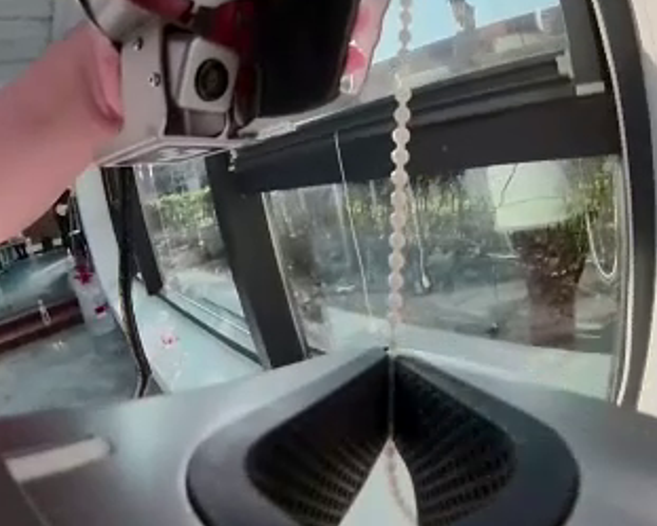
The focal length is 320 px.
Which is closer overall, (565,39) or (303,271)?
(565,39)

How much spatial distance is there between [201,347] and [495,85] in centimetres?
136.7

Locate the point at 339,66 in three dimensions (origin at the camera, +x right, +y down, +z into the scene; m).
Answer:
(0.002, -0.078, 0.113)

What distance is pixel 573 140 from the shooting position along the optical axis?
0.275m

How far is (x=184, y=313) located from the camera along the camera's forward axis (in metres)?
1.709

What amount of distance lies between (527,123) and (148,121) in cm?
37.7

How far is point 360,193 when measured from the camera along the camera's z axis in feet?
2.047

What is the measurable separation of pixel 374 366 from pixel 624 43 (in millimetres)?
361

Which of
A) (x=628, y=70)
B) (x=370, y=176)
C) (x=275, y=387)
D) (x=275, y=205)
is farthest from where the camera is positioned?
(x=275, y=205)

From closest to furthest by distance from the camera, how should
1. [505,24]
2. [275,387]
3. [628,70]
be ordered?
1. [275,387]
2. [628,70]
3. [505,24]

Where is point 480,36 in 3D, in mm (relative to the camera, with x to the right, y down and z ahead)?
(187, -288, 310)

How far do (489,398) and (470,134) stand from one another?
0.381 metres

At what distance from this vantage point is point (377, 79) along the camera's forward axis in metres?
0.431

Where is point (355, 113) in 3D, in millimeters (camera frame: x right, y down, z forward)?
(38, -242, 477)

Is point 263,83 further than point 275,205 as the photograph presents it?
No

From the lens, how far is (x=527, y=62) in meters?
0.275

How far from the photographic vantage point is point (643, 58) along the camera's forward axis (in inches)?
6.52

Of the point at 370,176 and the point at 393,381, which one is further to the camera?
the point at 370,176

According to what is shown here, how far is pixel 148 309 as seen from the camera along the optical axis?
1.957 meters

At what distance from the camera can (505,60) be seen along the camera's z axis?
0.970 feet

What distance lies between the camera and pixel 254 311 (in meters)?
0.915

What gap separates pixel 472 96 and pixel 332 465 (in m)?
0.406

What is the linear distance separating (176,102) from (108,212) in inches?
123.15
